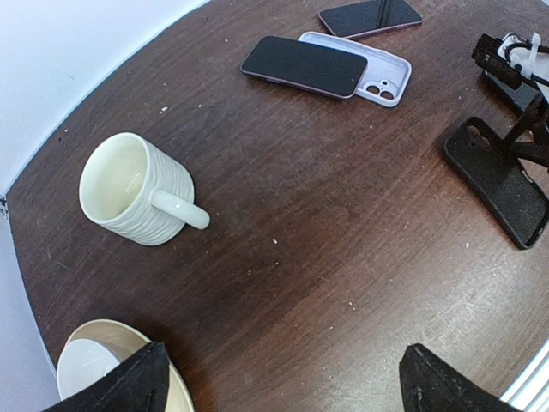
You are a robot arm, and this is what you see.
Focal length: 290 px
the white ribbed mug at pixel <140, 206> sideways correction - Left 0.124 m.
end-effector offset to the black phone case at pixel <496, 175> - Right 0.234 m, then up 0.020 m, then forward 0.191 m.
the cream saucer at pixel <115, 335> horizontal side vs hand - Left.
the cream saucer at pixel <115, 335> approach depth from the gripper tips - 0.113 m.
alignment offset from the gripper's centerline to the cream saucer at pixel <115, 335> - Left 0.178 m, then down 0.133 m.
